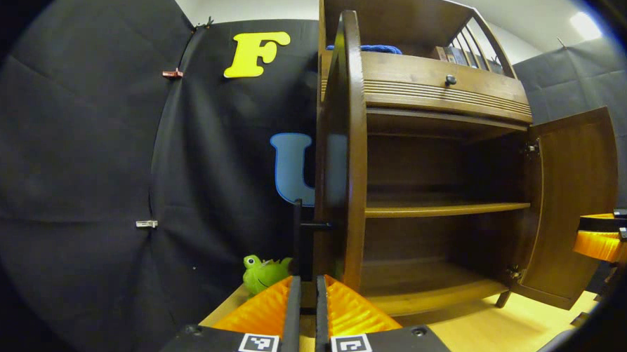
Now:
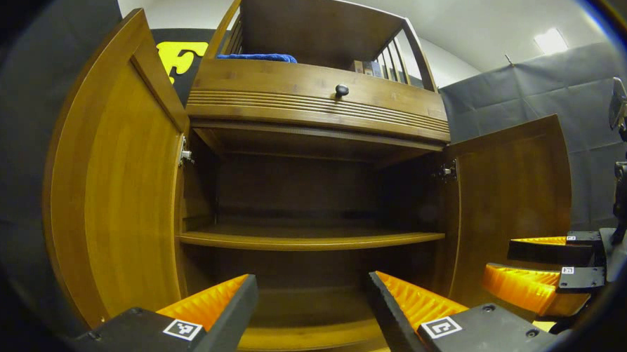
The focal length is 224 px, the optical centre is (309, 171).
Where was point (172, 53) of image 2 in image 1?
[253, 44]
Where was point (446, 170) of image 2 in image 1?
[531, 147]
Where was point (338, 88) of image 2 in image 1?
[447, 78]
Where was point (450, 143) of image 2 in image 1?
[532, 124]
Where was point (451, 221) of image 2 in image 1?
[535, 192]
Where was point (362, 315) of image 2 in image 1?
[458, 280]
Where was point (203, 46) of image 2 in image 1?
[284, 36]
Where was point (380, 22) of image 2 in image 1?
[453, 11]
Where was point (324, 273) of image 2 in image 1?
[422, 246]
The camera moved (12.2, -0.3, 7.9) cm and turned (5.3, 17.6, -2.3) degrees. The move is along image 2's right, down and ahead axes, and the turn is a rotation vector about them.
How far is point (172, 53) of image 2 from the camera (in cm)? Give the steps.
In image 1: (253, 44)
Lens distortion: too large to triangulate
Depth by eye ≈ 75.0 cm
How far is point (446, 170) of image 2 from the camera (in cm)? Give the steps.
In image 1: (531, 147)
Lens distortion: too large to triangulate
Depth by eye ≈ 43.5 cm
